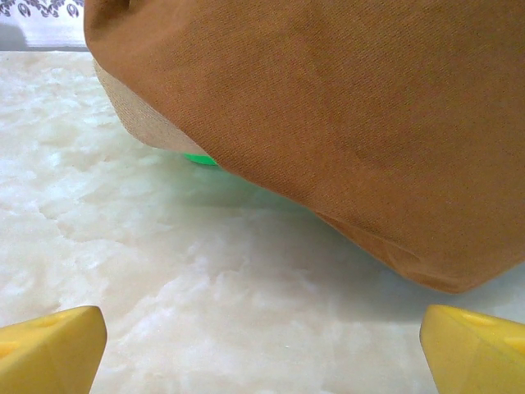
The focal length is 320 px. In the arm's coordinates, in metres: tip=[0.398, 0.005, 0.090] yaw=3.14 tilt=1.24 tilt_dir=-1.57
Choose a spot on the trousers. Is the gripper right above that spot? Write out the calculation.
Trousers: pixel (344, 115)
Where the gripper would land: below the picture
Gap right in the picture: about 0.029 m
Gap up in the picture: about 0.058 m
Picture right, in the arm's axes = (cos(yaw), sin(yaw)) = (cos(3.14), sin(3.14)) = (-1.000, 0.002)
Picture up, in the arm's axes = (-sin(yaw), cos(yaw)) = (-0.002, -1.000)
Move = gap right * picture right + gap up * picture up = 0.029 * (-1.000, 0.002) + 0.058 * (-0.002, -1.000) = (-0.029, -0.058) m
Target = tip + move = (0.398, 0.005) + (-0.029, -0.058) = (0.369, -0.053) m
Distance to move = sqrt((-0.029)^2 + (-0.058)^2) = 0.065 m
Lined up (within 0.02 m)? 0.065 >= 0.02, so no
